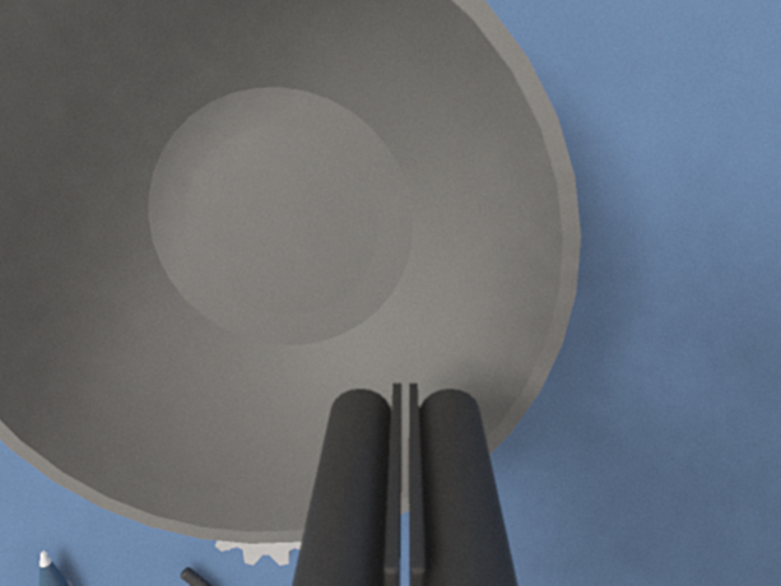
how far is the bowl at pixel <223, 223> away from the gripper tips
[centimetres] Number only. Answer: 6.9
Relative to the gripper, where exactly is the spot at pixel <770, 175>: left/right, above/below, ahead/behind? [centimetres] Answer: 8.6 to the right, then 3.0 up, then 5.8 forward
